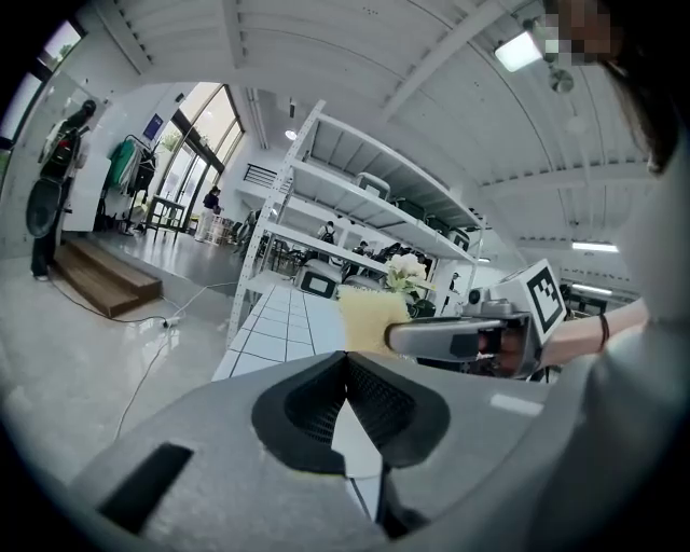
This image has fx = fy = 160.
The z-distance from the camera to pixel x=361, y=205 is 48.7 in.
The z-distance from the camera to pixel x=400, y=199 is 49.5 in.
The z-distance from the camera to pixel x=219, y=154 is 154.5 in.
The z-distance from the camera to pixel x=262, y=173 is 246.8 in.
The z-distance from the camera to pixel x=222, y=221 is 165.8 in.
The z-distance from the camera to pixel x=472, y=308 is 6.4 in.
